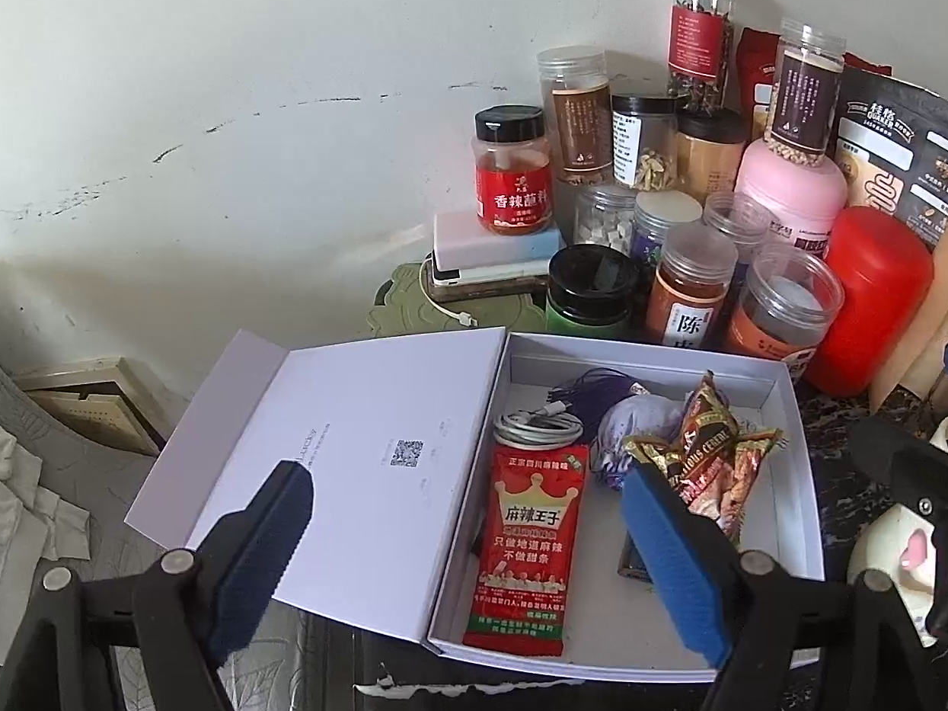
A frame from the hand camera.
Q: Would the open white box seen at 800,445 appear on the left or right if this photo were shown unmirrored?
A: right
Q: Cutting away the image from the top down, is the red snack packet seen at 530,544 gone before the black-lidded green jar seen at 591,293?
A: no
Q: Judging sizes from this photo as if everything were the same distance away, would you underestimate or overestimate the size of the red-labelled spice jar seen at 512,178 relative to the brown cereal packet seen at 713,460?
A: underestimate
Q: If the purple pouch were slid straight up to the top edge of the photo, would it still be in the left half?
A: no
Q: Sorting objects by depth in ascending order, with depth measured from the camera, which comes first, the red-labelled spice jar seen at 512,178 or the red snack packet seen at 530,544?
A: the red snack packet
